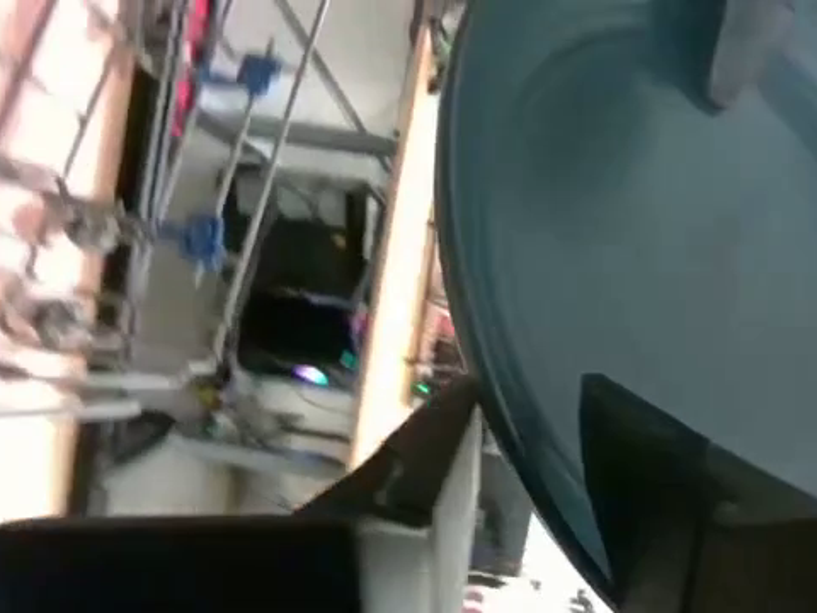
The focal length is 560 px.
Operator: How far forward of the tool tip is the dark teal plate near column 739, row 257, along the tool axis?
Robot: 7.5 centimeters
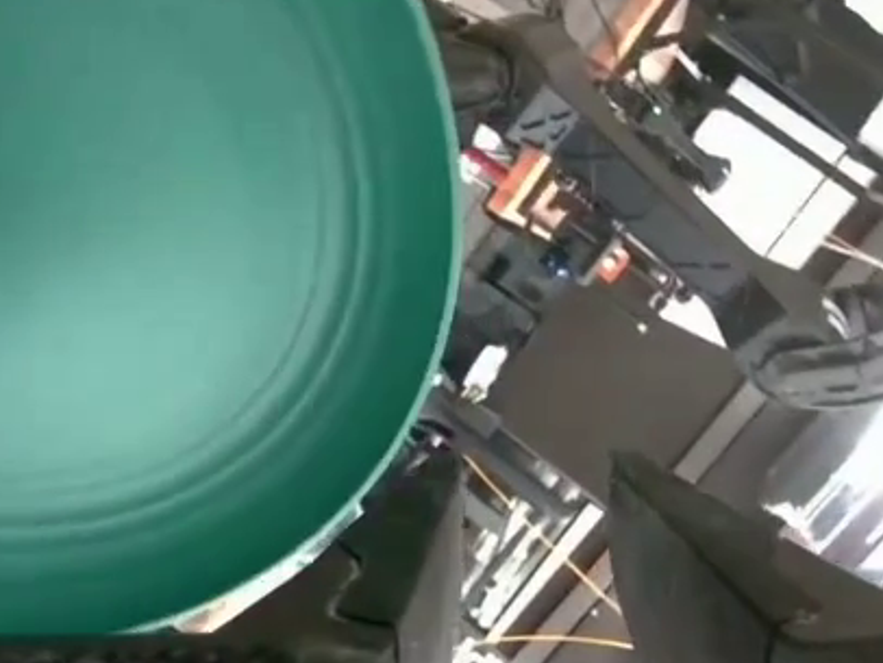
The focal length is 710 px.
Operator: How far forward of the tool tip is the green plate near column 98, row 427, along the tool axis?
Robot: 8.6 centimeters
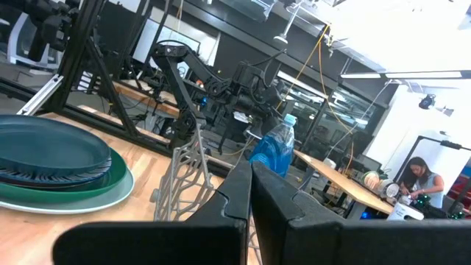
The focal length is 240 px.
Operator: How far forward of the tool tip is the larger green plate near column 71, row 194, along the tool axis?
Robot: 18.4 centimeters
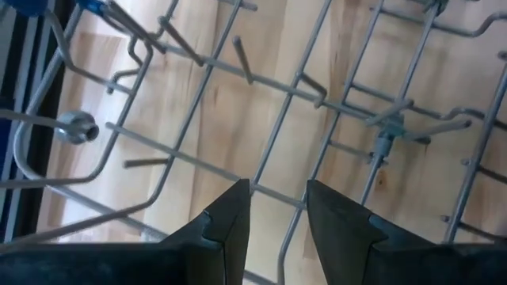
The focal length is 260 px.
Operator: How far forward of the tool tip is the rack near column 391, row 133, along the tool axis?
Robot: 7.7 centimeters
